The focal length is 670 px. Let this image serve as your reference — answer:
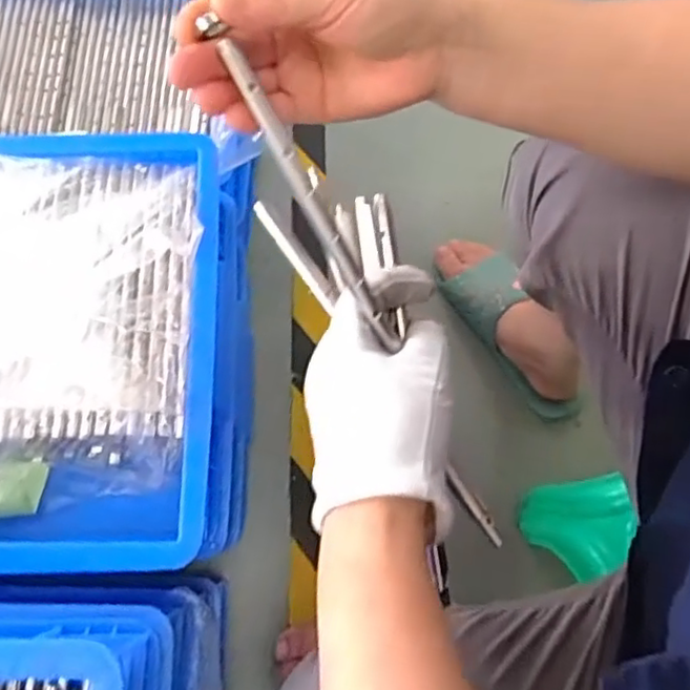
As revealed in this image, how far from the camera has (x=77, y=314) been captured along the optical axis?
451 millimetres

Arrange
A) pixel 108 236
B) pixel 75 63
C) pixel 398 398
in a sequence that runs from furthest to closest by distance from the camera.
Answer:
pixel 75 63 → pixel 108 236 → pixel 398 398

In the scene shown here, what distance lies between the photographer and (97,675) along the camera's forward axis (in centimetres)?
31.7

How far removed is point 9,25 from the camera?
0.686 m

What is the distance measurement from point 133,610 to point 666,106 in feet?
1.301

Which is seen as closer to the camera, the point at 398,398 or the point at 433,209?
the point at 398,398

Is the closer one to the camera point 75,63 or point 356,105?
point 356,105

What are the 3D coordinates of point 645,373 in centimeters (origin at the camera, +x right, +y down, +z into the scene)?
(19.3, 1.3, 44.4)

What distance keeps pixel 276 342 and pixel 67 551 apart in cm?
37.9

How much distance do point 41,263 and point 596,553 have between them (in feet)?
1.676

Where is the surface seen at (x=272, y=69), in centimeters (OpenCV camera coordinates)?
(-3.4, -13.1, 29.4)

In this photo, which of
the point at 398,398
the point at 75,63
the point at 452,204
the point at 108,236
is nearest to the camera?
the point at 398,398

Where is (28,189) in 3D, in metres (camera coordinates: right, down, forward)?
(-0.234, -0.118, 0.473)

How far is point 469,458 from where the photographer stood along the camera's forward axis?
29.85 inches

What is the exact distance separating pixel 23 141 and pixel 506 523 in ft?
1.969

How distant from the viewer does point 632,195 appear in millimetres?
375

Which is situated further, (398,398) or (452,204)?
(452,204)

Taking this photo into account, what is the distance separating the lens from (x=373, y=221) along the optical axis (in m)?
0.350

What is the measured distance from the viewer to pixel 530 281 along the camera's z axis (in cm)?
45.2

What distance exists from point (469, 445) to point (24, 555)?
1.551ft

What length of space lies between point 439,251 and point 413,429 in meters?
0.539

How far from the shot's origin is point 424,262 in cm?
80.7

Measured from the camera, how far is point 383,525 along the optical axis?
0.275 metres
